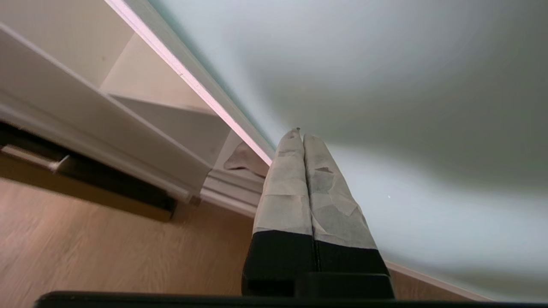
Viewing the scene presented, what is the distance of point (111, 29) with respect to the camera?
1.940 feet

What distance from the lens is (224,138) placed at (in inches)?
38.45

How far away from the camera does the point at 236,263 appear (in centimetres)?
88.3

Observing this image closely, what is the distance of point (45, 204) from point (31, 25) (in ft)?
3.73

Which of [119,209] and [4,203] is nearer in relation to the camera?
[119,209]

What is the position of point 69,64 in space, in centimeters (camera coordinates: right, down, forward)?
(-41.1, -17.9, 53.8)

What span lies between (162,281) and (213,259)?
0.682ft

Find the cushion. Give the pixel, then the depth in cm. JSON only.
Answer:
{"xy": [244, 159], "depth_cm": 77.7}

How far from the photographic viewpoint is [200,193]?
954mm

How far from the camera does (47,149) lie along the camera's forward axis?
0.69m

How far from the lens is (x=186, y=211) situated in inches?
40.16

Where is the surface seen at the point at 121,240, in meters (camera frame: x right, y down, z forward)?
(-0.604, 0.334, 1.064)

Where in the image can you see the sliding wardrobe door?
(406, 106)

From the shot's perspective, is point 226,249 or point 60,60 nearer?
point 60,60

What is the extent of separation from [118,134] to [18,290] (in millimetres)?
1022

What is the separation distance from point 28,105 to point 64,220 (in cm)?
91.9

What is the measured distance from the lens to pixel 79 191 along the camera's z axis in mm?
712

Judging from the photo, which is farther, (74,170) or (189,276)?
(189,276)

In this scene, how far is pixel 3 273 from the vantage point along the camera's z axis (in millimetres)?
1194
